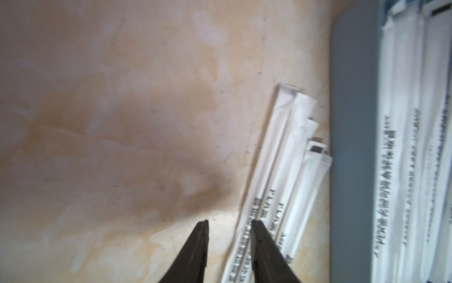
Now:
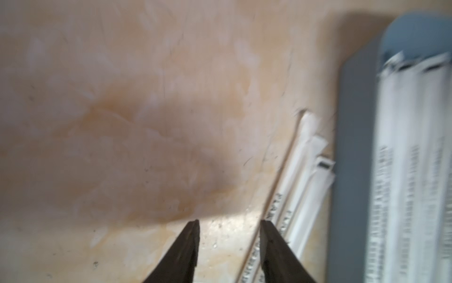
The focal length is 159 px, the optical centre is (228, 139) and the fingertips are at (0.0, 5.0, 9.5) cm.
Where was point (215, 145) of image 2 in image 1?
[188, 146]
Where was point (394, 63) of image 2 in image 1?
[398, 11]
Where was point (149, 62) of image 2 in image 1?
[89, 60]
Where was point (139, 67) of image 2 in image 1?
[78, 69]
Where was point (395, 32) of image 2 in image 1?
out of view
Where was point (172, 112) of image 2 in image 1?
[130, 116]
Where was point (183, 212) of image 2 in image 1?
[164, 222]
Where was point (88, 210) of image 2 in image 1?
[59, 238]
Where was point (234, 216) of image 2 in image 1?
[221, 218]
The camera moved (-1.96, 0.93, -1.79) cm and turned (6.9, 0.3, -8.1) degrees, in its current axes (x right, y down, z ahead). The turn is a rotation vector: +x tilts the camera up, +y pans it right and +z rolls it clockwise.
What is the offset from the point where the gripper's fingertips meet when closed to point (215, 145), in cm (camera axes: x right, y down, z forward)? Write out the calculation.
Same point in image 1: (188, 146)
Lens distortion: small
Corrected for the turn = (188, 146) rotated by (-6.9, -0.3, 8.1) degrees = (185, 159)
Parallax in x = 185 - 215 = -30 px
Pixels from centre = 185 - 228 = -43 px
Depth = (focal length · move right - pixels from centre · move ahead) / parallax = (159 · (-1.96) - (-43) · (-1.79)) / (-30) = (-311.64 - 76.97) / (-30) = -388.61 / (-30) = 13.0 cm
Right of the camera = (x - centre x) · depth / focal length = (215 - 228) · 13.0 / 159 = -1.1 cm
Down from the camera = (y - centre y) · depth / focal length = (145 - 139) · 13.0 / 159 = 0.5 cm
Offset = (right, down, depth) - fingertips = (-1.1, 0.5, 13.0) - (0.0, 5.0, 9.5) = (-1.1, -4.5, 3.5) cm
Would closing now pinch that exact spot? no
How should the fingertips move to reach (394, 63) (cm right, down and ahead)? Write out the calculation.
Same point in image 1: (398, 11)
Lens distortion: small
Corrected for the turn = (398, 11) rotated by (-6.9, -0.3, 8.1) degrees = (398, 63)
Parallax in x = 398 - 394 = 4 px, too small to triangulate
Depth by eye ≈ 13.6 cm
Right of the camera ≈ 14.3 cm
Down from the camera ≈ -6.1 cm
Offset = (right, down, depth) - fingertips = (14.3, -6.1, 13.6) - (0.0, 5.0, 9.5) = (14.3, -11.1, 4.1) cm
Would closing now pinch that exact spot? no
